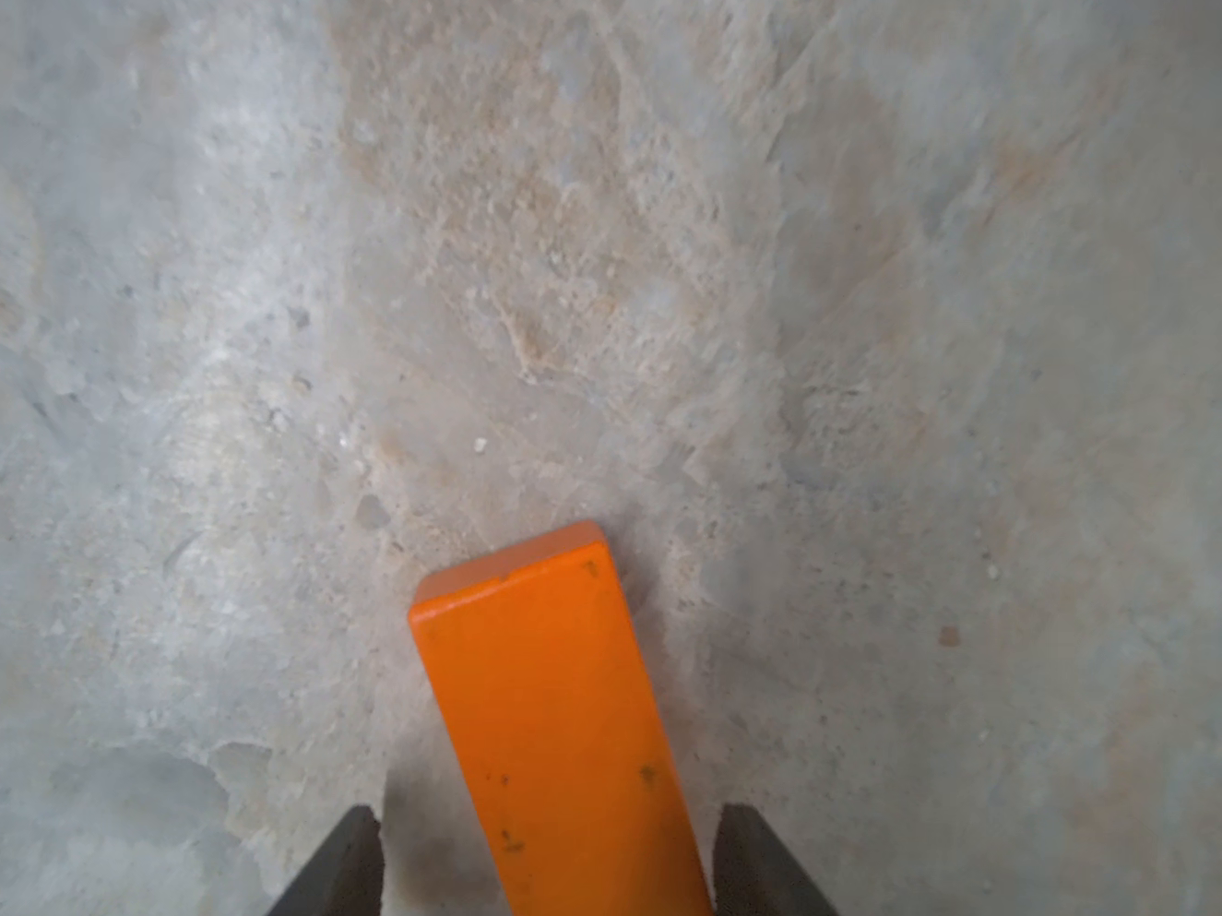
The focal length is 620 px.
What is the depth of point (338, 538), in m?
0.096
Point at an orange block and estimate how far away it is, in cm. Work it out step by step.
Position in the image: (520, 620)
Edges: (479, 814), (669, 754)
Apparent size = sqrt((669 - 479)^2 + (814 - 754)^2) = 199 px
Actual size ≈ 2.8 cm
Depth = focal length * actual size / apparent size = 620 * 2.8 / 199 = 8.7 cm
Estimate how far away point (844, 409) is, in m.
0.099
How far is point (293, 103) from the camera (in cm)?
8.7
